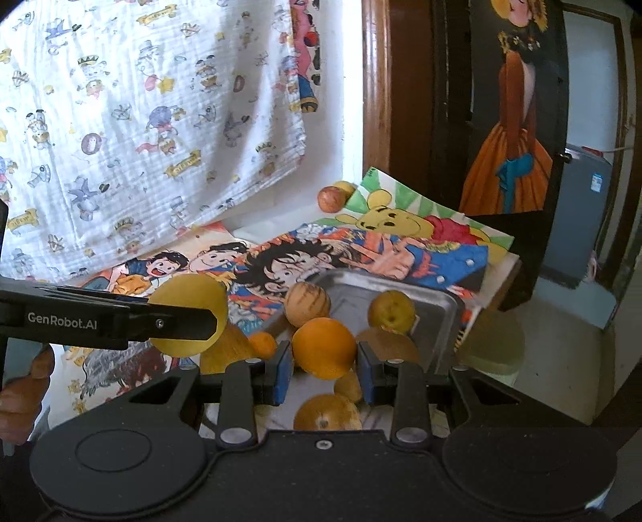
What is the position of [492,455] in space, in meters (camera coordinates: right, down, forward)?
(0.033, 0.035, 0.044)

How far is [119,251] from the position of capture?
0.425 metres

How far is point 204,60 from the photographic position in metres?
0.381

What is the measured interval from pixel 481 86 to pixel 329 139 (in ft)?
1.781

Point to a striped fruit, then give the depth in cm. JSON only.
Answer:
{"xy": [307, 303], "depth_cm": 32.5}

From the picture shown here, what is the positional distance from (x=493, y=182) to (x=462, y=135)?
0.232 m

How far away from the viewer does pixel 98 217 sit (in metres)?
0.376

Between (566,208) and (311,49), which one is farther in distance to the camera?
(566,208)

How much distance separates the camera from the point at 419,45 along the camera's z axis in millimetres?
567

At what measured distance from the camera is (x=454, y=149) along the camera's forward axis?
31.04 inches

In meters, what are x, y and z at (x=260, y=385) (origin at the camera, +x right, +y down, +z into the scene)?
(-0.021, 0.035, 0.092)

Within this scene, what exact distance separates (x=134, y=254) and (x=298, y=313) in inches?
13.45

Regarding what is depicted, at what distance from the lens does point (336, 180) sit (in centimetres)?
76.4

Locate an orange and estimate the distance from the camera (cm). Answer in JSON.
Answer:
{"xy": [324, 347], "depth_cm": 13.3}

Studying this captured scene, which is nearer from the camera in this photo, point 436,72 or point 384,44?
point 384,44

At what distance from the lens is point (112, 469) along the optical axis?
37 mm

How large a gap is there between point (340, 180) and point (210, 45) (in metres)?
0.450

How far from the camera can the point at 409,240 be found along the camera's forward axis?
1.533 feet

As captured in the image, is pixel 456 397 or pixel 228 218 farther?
pixel 228 218
